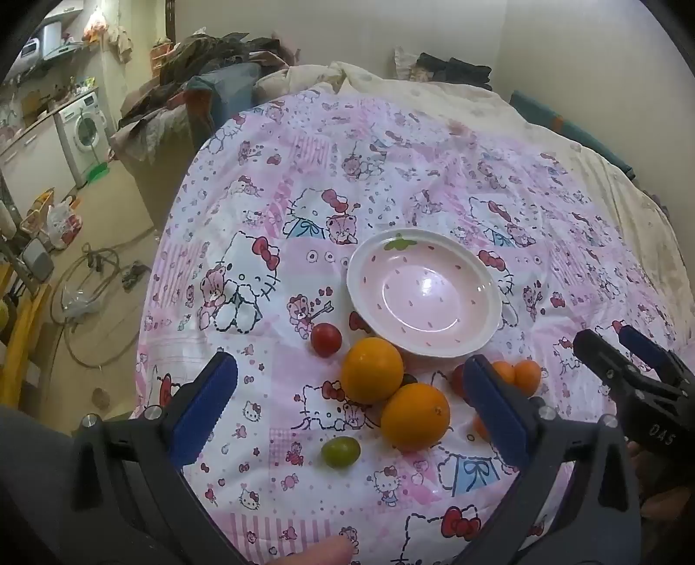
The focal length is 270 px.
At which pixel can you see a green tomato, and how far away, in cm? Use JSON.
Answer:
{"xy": [341, 452], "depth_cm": 18.2}

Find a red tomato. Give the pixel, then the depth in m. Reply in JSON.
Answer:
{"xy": [326, 340], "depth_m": 0.256}

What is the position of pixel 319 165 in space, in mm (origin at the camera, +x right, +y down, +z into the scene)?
(-59, -224, 493)

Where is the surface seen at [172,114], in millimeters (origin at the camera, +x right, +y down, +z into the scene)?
(-494, -460, 520)

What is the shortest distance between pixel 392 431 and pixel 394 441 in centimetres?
1.1

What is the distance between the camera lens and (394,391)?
0.723ft

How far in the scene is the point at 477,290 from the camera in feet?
1.091

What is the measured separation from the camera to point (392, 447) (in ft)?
0.678

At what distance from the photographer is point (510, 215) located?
45.3 centimetres

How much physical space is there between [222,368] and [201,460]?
6.29 inches

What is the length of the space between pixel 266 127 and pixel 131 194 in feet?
4.448

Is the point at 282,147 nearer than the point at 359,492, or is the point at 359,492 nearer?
the point at 359,492

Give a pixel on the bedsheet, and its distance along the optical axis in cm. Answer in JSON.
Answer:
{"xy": [391, 174], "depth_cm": 48.6}

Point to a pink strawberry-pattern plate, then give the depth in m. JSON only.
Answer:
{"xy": [474, 343], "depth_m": 0.264}

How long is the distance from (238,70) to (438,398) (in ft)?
2.550

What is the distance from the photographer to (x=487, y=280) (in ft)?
1.086

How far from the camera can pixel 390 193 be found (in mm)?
441

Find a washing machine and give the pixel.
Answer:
[87,131]

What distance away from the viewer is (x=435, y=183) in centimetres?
48.4

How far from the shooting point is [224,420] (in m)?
0.193

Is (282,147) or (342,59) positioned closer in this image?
(282,147)

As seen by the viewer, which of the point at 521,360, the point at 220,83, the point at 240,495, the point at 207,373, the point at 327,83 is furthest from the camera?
the point at 327,83
